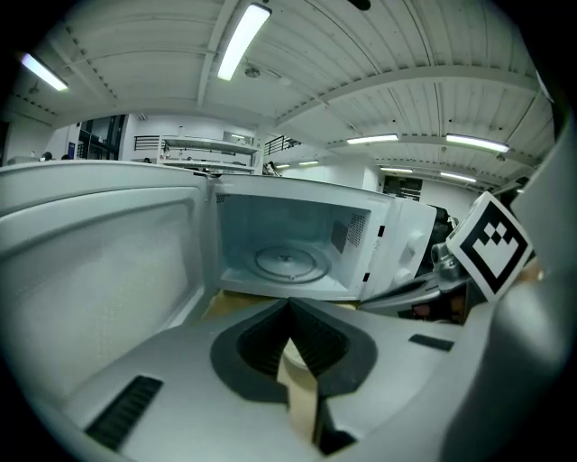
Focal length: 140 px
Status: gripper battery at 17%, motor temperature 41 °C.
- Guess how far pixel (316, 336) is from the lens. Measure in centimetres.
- approximately 6.7cm
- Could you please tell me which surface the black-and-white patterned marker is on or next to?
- The marker is on a white square panel at the right side of the view, next to a grey mechanical part.
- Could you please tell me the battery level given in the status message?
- 17%
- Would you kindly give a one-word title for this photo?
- Workshop
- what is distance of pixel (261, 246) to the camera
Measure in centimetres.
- approximately 44.3cm
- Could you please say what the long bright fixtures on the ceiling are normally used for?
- Lighting the room
